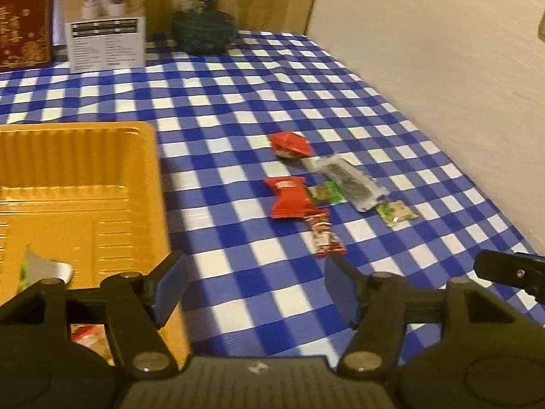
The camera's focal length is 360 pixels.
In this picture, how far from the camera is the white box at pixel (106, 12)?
49 centimetres
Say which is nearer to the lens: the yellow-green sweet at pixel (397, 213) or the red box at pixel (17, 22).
the yellow-green sweet
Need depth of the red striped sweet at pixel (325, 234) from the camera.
35 centimetres
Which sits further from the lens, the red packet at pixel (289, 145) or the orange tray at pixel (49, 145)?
the red packet
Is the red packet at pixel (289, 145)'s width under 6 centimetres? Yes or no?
yes
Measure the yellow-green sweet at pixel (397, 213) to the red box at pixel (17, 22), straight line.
63 centimetres
